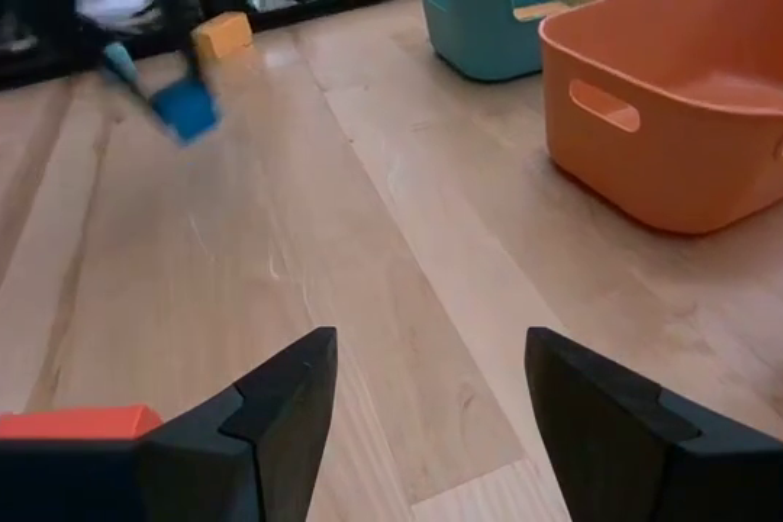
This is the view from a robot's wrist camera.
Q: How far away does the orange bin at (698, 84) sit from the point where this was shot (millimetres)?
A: It's about 342 millimeters away.
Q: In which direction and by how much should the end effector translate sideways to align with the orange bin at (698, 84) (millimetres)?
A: I'd say 217 millimeters to the right.
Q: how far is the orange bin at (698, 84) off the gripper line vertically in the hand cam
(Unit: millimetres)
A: Roughly 59 millimeters up.
